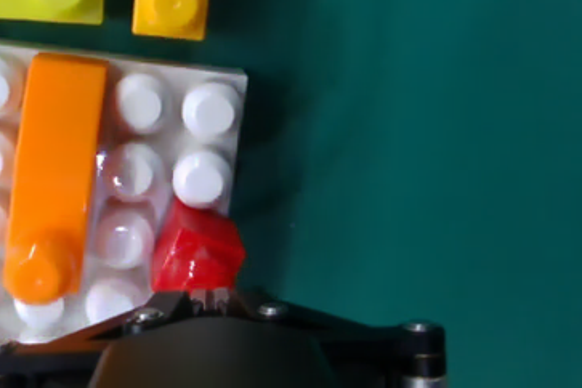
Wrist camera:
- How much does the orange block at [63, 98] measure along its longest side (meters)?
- approx. 0.100 m
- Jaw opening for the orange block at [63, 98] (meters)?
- approx. 0.032 m
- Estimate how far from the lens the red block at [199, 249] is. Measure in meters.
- approx. 0.308 m
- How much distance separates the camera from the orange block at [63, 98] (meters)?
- approx. 0.303 m
